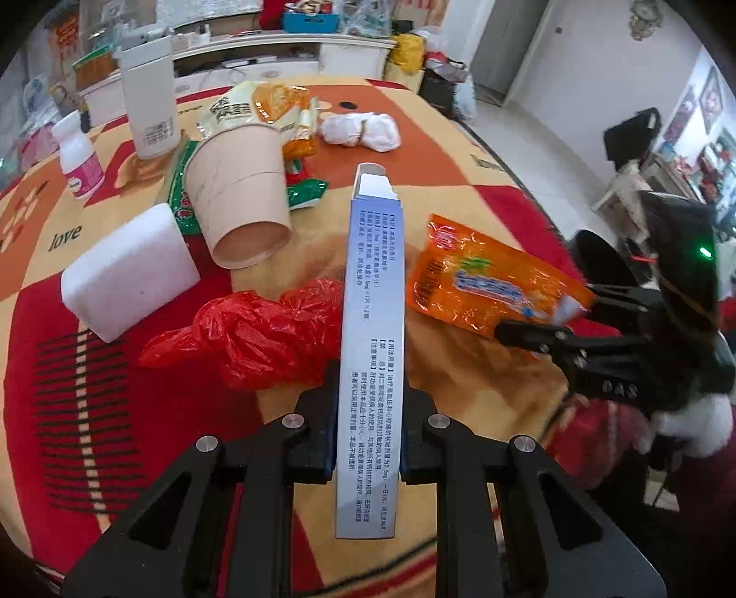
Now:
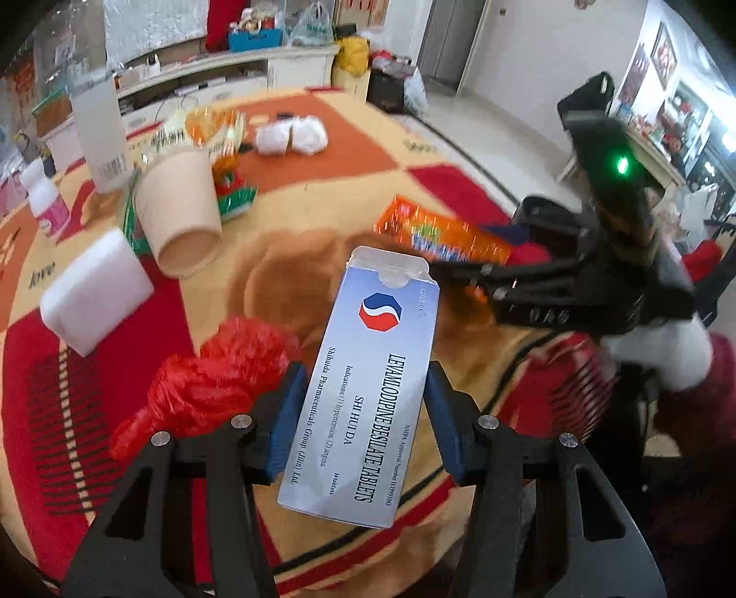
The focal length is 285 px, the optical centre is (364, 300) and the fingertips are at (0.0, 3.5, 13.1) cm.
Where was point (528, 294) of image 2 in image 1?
[602, 366]
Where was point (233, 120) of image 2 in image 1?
[308, 103]
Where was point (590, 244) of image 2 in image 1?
[652, 323]
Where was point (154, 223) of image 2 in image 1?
[211, 205]
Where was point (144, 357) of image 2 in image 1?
[183, 354]
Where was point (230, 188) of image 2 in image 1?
[297, 177]
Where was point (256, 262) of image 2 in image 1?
[322, 267]
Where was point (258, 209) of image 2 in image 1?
[326, 205]
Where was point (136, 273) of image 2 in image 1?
[181, 259]
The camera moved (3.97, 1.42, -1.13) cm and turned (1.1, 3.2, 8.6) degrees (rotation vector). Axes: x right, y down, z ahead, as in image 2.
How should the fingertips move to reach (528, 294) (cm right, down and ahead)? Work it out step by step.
Same point in image 1: (602, 366)
Lens distortion: too large to triangulate
Depth ≈ 12.7 cm
Right of the camera ≈ 8.3 cm
Down from the camera ≈ -0.3 cm
Offset = (right, down, depth) - fingertips = (8.3, -0.3, 12.7) - (0.0, 3.5, 13.1) = (8.3, -3.8, -0.4) cm
Between the fingers? no
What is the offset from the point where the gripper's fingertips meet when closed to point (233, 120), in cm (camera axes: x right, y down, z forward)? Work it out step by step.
Same point in image 1: (308, 103)
Lens distortion: too large to triangulate
Depth ≈ 20.8 cm
Right of the camera ≈ -12.3 cm
Down from the camera ≈ -17.0 cm
Offset = (right, down, depth) - fingertips = (-12.3, -17.0, 20.8) - (0.0, 3.5, 13.1) = (-12.3, -20.5, 7.7) cm
Between the fingers? no
